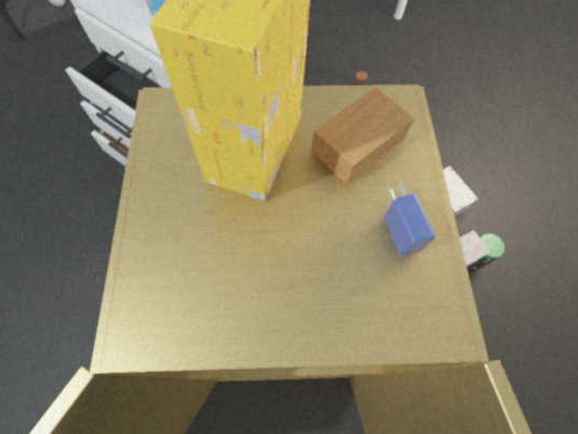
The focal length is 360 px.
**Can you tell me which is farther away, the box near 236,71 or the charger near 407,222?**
The charger.

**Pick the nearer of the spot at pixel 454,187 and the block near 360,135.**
The block near 360,135.

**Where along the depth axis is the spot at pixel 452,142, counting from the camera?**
1184mm.

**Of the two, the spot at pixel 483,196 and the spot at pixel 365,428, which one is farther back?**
The spot at pixel 483,196.

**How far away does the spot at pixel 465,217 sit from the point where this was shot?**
1066mm.

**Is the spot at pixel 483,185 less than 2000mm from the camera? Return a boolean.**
True

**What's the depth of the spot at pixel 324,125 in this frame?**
360mm.

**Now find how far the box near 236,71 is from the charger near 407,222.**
188mm.

